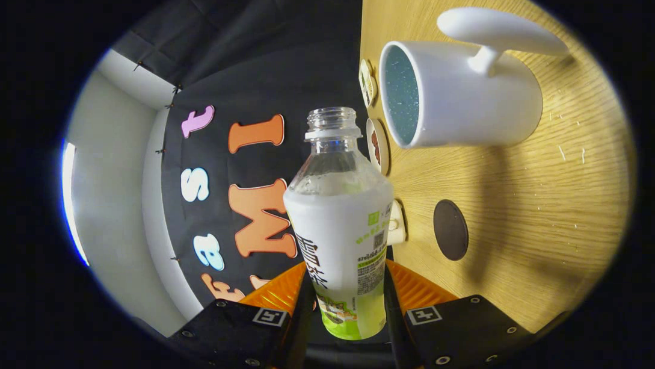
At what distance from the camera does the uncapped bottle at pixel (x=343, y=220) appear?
Approximately 8.3 cm.
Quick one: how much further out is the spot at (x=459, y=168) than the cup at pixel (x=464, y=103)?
Approximately 11.8 cm.
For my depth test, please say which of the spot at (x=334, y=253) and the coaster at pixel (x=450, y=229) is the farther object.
The coaster at pixel (x=450, y=229).
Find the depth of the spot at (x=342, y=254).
Approximately 9.0 cm.
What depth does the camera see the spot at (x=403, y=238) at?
Approximately 42.4 cm.
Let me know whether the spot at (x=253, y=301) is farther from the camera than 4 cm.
Yes.
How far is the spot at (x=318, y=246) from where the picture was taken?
Approximately 9.2 cm.
